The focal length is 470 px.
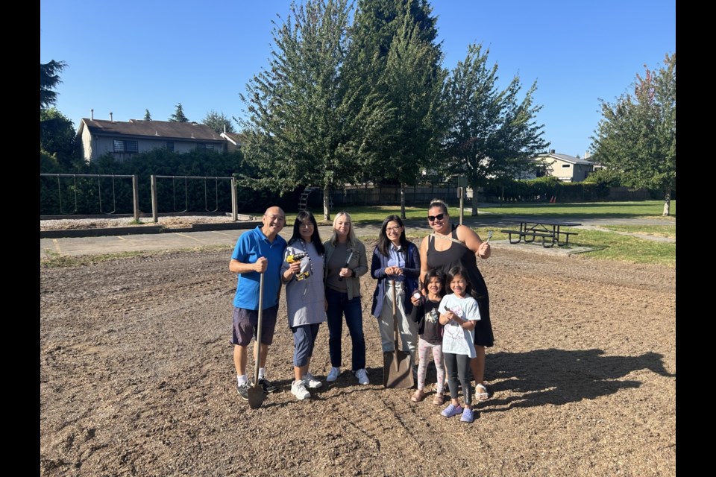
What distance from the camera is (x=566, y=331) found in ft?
20.5

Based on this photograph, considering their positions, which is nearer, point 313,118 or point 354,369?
point 354,369

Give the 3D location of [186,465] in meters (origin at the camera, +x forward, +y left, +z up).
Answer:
(3.15, 1.16, -1.54)

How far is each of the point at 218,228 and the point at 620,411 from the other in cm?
1680

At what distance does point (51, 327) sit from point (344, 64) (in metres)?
16.9

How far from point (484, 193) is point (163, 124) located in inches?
1217

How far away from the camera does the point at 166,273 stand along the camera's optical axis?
9859mm

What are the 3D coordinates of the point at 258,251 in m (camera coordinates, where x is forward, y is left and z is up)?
(4.09, 0.88, -0.11)

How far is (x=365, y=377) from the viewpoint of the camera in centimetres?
454

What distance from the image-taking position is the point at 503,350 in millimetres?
5500

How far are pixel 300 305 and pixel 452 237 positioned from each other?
4.90 ft

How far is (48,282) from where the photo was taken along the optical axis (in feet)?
28.9

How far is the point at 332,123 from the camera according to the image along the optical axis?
19656mm

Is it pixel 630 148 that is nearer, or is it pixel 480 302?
pixel 480 302

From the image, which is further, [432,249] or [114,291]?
[114,291]

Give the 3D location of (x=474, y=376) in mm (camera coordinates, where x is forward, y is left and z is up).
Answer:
(4266, -1069, -1267)

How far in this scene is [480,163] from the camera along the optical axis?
1042 inches

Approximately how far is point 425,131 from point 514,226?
643 centimetres

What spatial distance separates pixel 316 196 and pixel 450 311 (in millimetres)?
27294

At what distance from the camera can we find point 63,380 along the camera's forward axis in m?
4.54

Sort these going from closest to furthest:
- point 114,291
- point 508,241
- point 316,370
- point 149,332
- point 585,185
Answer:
point 316,370
point 149,332
point 114,291
point 508,241
point 585,185

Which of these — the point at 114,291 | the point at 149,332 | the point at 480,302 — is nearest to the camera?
the point at 480,302

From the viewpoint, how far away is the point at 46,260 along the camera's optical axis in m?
10.9
